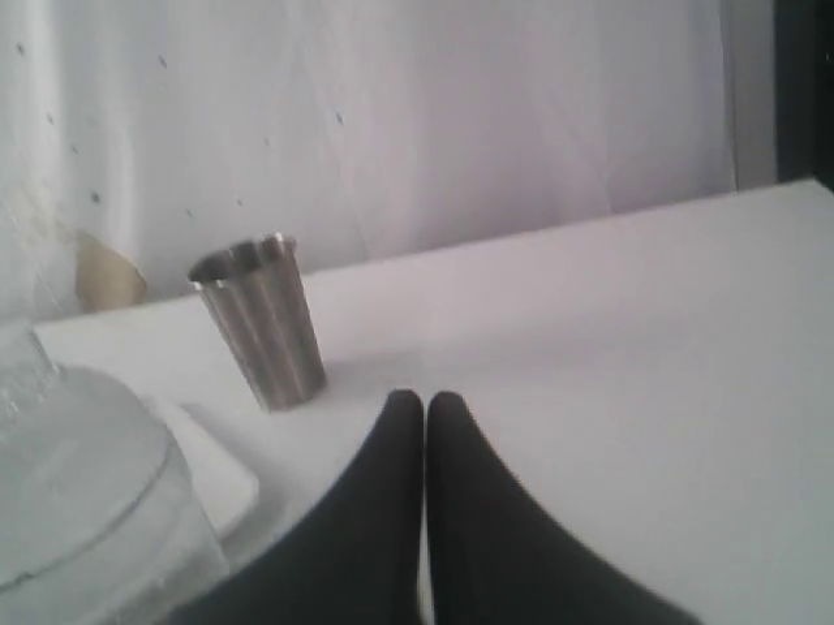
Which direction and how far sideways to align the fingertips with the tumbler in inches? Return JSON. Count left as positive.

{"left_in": 4.9}

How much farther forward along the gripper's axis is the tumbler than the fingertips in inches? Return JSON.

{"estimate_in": 14.9}

